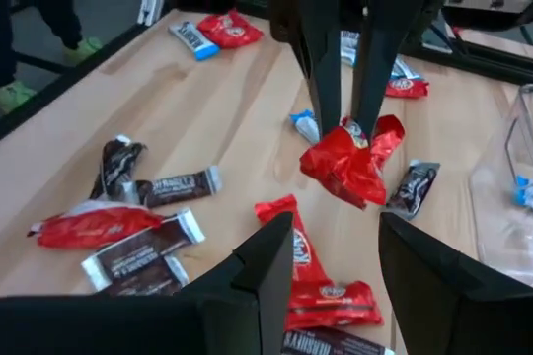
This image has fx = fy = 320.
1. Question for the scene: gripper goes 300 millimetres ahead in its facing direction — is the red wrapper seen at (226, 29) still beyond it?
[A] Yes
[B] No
[A] Yes
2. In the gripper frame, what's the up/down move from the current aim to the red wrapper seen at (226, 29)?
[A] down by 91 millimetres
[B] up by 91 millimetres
[B] up by 91 millimetres
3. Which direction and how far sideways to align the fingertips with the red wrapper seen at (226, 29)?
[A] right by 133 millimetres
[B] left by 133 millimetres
[B] left by 133 millimetres
